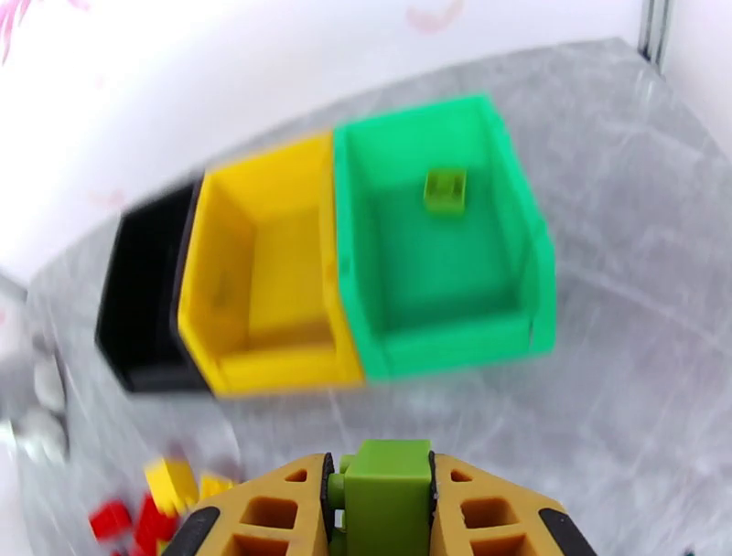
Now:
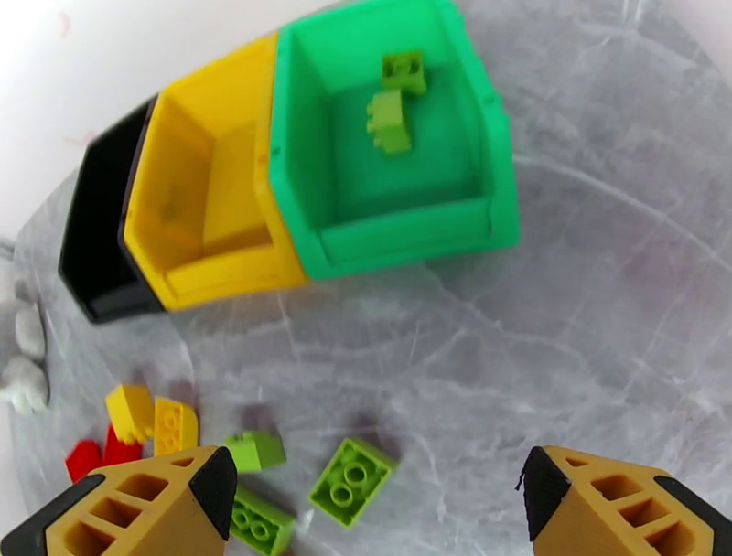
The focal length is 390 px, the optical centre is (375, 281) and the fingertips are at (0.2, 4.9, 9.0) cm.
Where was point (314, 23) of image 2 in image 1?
[368, 126]
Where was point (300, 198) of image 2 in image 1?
[366, 312]
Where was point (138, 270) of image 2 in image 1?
[190, 357]
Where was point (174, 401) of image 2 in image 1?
[222, 478]
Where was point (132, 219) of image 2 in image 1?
[186, 307]
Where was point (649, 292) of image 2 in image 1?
[658, 380]
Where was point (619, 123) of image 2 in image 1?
[637, 227]
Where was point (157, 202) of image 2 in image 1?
[209, 291]
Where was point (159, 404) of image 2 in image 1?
[205, 479]
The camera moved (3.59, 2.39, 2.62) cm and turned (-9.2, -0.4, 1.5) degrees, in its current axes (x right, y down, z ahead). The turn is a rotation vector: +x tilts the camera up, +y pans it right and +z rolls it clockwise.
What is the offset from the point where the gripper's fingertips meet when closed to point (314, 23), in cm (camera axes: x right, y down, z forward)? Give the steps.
Same point in image 1: (368, 126)
Lens distortion: too large to triangulate
Depth by eye ≈ 21.9 cm
Right of the camera ≈ -4.2 cm
Down from the camera ≈ -17.8 cm
Offset = (right, down, depth) - fingertips = (-4.2, -17.8, 21.9) - (0.2, 4.9, 9.0) = (-4.4, -22.7, 12.9) cm
Is that point where the fingertips would close? no
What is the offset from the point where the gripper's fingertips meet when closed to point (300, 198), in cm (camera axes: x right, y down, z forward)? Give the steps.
Same point in image 1: (366, 312)
Lens distortion: small
Corrected for the turn = (366, 312) rotated by (9.2, 0.4, -1.5) degrees = (369, 249)
Shift in x = 369 - 300 = 69 px
Pixels from centre = 369 - 375 = -6 px
Depth = (focal length × move right - pixels from centre × move ahead) / shift = (390 × 3.59 - (-6) × 2.62) / 69 = (1400.1 - (-15.72)) / 69 = 1415.82 / 69 = 20.5 cm
Right of the camera ≈ -4.1 cm
Down from the camera ≈ -4.5 cm
Offset = (right, down, depth) - fingertips = (-4.1, -4.5, 20.5) - (0.2, 4.9, 9.0) = (-4.3, -9.4, 11.5) cm
Is that point where the fingertips would close? no
